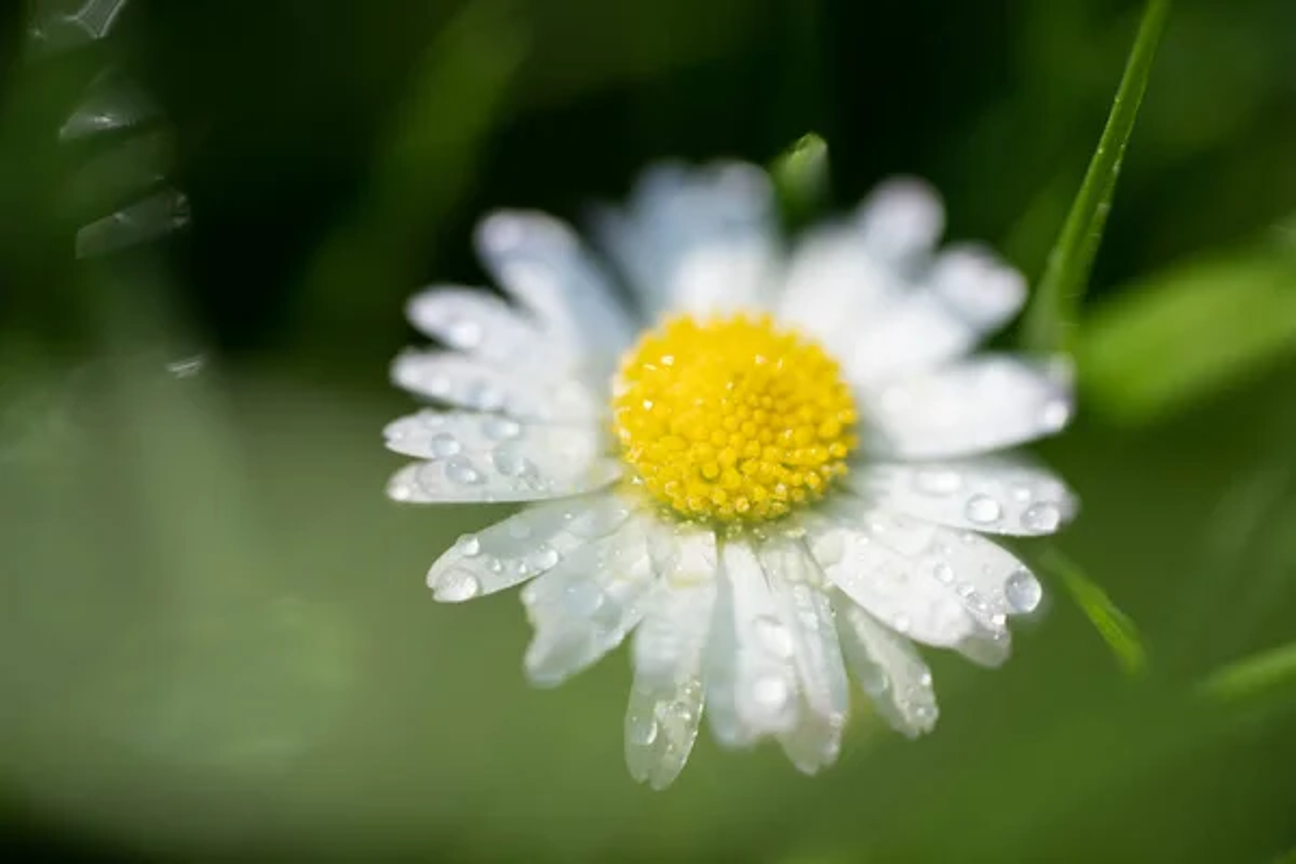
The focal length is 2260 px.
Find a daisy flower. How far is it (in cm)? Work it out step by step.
Pixel: (735, 456)
Opposite edges: (398, 366), (1053, 528)
Size in pixels = √((1053 − 398)² + (528 − 366)²) = 675 px
Physical size ≈ 2.3 cm
Depth = focal length × physical size / size in pixels = 2260 × 2.3 / 675 = 7.7 cm
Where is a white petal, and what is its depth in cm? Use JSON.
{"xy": [670, 657], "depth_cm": 6.9}
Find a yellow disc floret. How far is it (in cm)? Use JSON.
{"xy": [733, 417], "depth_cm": 7.6}
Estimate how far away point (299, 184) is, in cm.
8.9
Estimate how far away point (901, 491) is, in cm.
7.7
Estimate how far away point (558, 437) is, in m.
0.08
